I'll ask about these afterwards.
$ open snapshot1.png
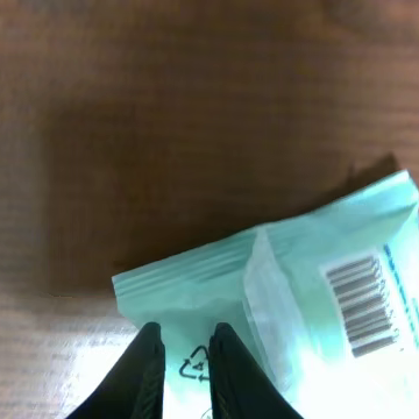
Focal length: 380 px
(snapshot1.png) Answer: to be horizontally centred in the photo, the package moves left.
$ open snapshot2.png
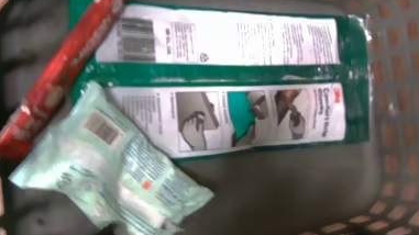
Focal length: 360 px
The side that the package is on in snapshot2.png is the left.
